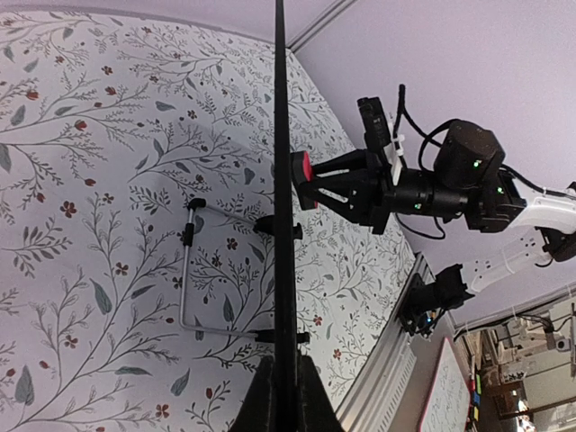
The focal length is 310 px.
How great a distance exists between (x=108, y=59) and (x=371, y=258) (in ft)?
1.928

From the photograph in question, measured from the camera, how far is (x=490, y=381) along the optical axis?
2.542ft

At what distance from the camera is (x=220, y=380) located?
28.1 centimetres

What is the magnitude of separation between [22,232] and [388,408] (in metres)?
0.576

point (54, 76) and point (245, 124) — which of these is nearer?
point (54, 76)

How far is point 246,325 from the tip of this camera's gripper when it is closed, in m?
0.259

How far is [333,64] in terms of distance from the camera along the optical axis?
0.824m

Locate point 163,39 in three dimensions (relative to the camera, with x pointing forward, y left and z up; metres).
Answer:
(0.446, 0.211, 0.299)

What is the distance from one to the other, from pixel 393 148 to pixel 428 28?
23.74 inches

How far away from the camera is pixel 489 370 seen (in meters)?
0.803

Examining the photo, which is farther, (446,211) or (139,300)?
(446,211)

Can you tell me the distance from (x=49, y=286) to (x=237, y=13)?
0.650 metres

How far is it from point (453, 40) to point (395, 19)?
0.169 meters

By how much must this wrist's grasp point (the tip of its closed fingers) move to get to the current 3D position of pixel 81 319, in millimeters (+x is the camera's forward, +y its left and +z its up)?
(121, 177, -42)

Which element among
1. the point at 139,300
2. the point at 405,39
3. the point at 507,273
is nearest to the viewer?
the point at 139,300

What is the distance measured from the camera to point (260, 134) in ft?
1.706

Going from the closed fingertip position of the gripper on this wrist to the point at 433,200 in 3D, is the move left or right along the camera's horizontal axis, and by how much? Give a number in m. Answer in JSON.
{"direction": "right", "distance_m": 0.173}

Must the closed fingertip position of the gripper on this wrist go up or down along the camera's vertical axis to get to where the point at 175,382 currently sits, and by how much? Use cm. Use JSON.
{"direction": "down", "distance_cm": 11.1}

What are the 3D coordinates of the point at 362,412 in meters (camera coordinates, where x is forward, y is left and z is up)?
(0.395, -0.119, -0.310)

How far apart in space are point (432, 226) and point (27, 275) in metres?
0.875

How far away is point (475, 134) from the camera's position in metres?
0.281

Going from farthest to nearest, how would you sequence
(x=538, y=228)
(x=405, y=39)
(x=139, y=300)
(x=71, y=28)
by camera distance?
(x=405, y=39), (x=538, y=228), (x=71, y=28), (x=139, y=300)

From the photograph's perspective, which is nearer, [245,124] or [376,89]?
[245,124]

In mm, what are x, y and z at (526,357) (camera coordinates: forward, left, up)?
(740, -826, -498)

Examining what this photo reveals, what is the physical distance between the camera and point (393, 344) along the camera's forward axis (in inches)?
20.96

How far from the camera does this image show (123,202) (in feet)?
0.960

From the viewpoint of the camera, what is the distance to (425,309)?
0.611 meters
